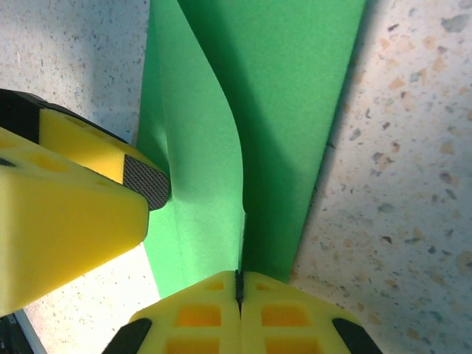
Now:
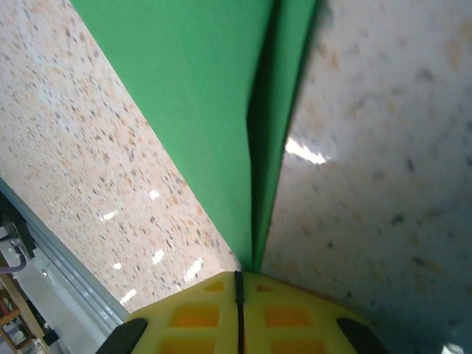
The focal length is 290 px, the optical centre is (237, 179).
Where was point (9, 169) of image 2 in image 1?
[43, 323]
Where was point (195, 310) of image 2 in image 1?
moved
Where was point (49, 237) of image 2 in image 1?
out of view
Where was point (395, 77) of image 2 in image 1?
out of view
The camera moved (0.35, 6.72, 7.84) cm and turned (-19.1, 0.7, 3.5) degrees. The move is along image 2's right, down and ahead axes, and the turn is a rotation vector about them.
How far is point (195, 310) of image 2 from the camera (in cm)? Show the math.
Same point in image 1: it moved, so can't triangulate
Estimated depth ≈ 7.1 cm
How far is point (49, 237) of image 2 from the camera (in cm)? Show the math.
Same point in image 1: out of view, so can't triangulate
Estimated depth ≈ 27.8 cm
